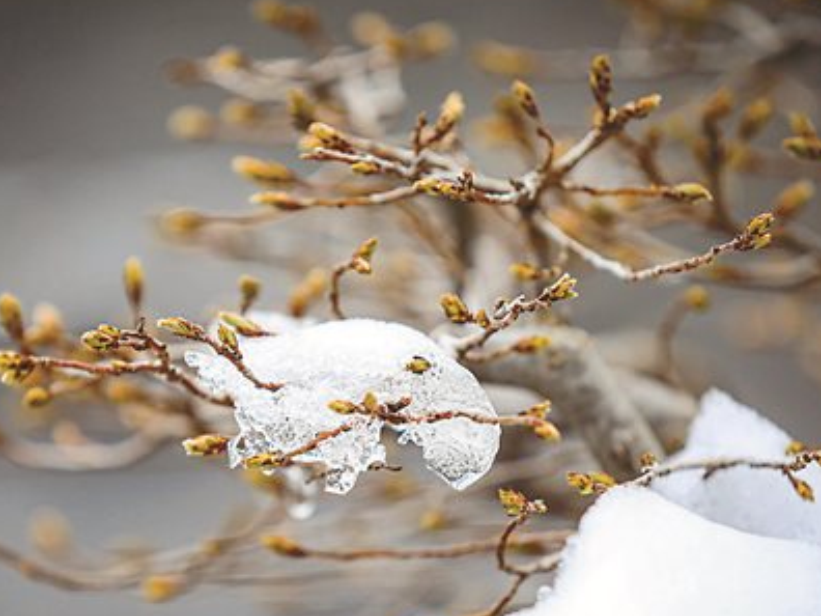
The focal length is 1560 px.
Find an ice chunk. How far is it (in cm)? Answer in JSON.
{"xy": [353, 378], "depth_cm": 38.9}
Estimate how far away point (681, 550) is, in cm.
37.0
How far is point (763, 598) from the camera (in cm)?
35.8
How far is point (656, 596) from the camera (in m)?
0.360
